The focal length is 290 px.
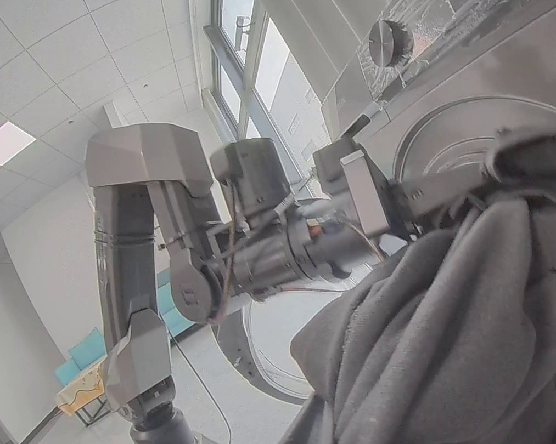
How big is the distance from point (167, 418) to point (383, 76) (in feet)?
1.79

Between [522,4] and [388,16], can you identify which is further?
[388,16]

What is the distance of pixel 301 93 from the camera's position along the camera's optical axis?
207.5cm

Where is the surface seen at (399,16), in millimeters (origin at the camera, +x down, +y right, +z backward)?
(-242, 127, -267)

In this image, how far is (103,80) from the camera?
2.73m

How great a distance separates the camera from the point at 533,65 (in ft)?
0.52

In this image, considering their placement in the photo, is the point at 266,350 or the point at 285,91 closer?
the point at 266,350

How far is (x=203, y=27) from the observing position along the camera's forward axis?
2.73 metres

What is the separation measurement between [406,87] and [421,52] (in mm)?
60

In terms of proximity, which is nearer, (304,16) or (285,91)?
(304,16)

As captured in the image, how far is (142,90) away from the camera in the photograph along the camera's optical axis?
3198 mm

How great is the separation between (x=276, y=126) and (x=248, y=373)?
2603mm

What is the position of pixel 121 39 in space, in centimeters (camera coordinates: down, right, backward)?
(-171.2, -156.1, -237.8)

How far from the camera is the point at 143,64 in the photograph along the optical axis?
2.83 metres

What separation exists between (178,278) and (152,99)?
12.679 feet

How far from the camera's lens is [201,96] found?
3.91m

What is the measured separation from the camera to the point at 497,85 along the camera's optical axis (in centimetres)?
20.1
